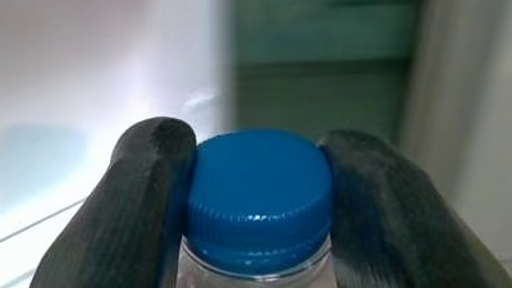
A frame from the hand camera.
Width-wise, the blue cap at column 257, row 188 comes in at 23 mm.
